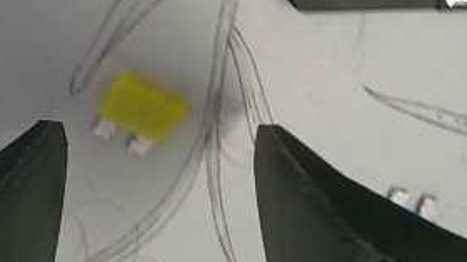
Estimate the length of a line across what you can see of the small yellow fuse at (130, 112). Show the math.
Real size ~ 1.9 cm
Edge pixels: (102, 99), (173, 133)
Size in pixels = sqrt((173 - 102)**2 + (133 - 99)**2) = 79 px
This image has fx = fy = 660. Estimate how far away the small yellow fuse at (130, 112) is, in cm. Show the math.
Distance = focal length * real size / size in pixels = 660 * 1.9 / 79 = 15.9 cm
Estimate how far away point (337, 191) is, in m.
0.099
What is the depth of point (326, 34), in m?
0.156
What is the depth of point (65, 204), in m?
0.170
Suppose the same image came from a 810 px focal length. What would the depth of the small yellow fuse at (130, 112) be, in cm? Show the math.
Distance = focal length * real size / size in pixels = 810 * 1.9 / 79 = 19.5 cm
